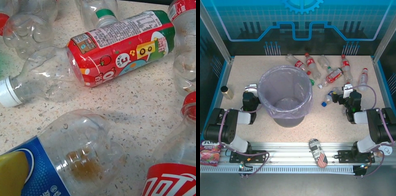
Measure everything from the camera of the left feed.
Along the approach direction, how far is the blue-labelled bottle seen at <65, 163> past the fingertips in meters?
Looks like 0.011 metres.

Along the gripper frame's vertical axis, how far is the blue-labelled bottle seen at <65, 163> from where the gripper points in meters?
Approximately 0.014 metres down.

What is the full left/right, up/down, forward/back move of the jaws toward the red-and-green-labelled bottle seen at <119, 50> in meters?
Approximately 0.003 metres to the right, 0.027 metres up and 0.127 metres forward.

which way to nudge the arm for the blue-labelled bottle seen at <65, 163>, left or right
Left, that's it.

